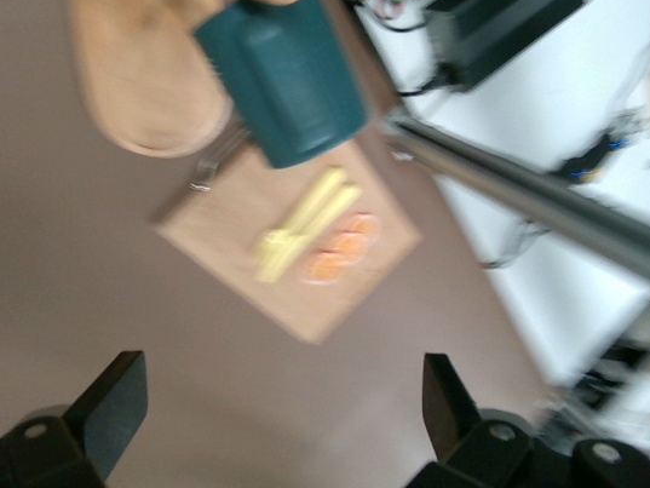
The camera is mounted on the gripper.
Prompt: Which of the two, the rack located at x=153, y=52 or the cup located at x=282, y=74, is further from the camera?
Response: the rack

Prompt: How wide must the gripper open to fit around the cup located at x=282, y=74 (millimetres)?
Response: about 59 mm

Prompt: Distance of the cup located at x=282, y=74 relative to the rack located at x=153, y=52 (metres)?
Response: about 0.277 m

